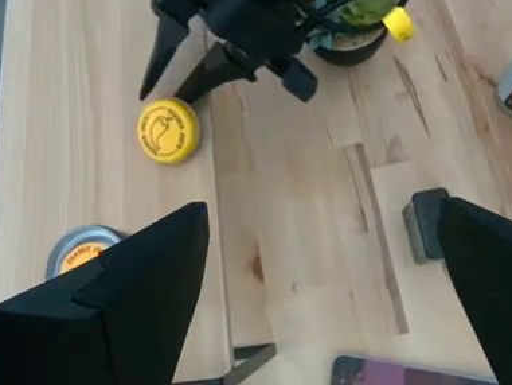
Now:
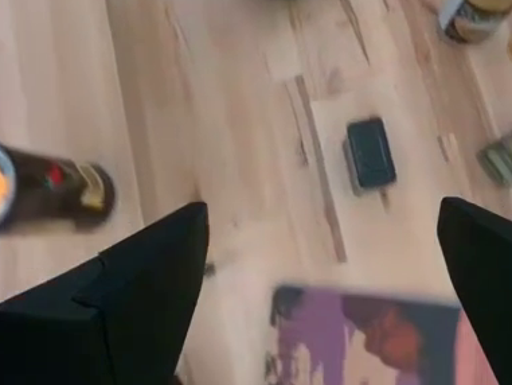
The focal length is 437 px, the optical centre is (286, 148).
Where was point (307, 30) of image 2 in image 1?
[367, 100]
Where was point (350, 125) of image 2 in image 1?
[414, 195]
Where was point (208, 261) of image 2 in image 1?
[266, 324]
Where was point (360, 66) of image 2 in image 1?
[420, 135]
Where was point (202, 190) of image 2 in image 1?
[262, 253]
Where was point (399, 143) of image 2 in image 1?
hidden
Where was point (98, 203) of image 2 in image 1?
hidden
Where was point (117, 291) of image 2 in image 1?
on the gripper
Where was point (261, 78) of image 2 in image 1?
[322, 145]
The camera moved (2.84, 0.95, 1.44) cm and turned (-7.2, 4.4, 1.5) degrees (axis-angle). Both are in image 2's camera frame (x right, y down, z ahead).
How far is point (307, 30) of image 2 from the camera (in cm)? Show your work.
In image 1: (367, 100)
Lens distortion: small
Corrected for the turn = (367, 100) rotated by (7.2, -4.4, -1.5) degrees = (332, 42)
Parallax in x = 332 - 307 = 25 px
Pixels from centre = 332 - 286 = 46 px
Depth = (focal length · move right - pixels from centre · move ahead) / parallax = (437 · 2.84 - 46 · 1.44) / 25 = (1241.08 - 66.24) / 25 = 1174.84 / 25 = 47.0 cm
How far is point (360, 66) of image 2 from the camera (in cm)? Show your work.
In image 1: (420, 135)
Lens distortion: small
Corrected for the turn = (420, 135) rotated by (7.2, -4.4, -1.5) degrees = (384, 77)
Parallax in x = 384 - 360 = 24 px
Pixels from centre = 384 - 286 = 98 px
Depth = (focal length · move right - pixels from centre · move ahead) / parallax = (437 · 2.84 - 98 · 1.44) / 24 = (1241.08 - 141.12) / 24 = 1099.96 / 24 = 45.8 cm
